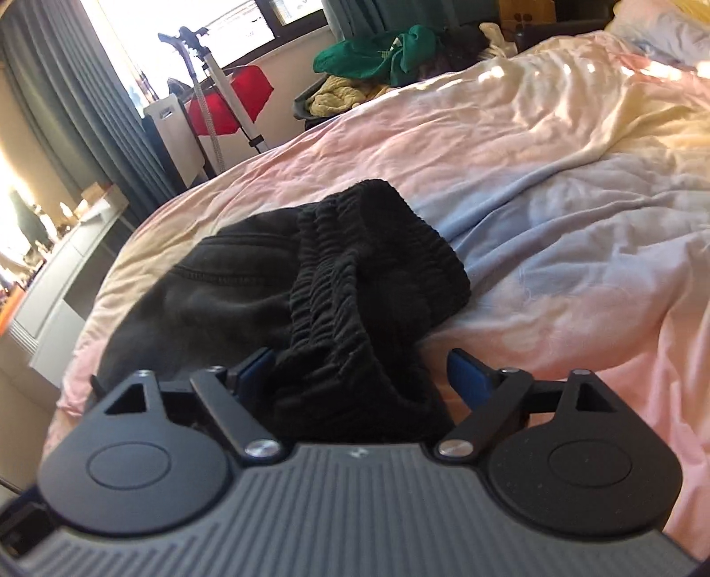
the point at (289, 162)-to-point at (175, 69) depth gap (m) = 0.88
the point at (220, 207)-to-point at (275, 25) depth gap (m) = 0.82
the point at (151, 150) distance to camera (m) = 1.47
sensor-to-point at (163, 83) distance (m) = 1.44
distance from the point at (289, 162) to the point at (151, 150) (m) = 1.49
the point at (111, 195) range from camera (m) = 1.44
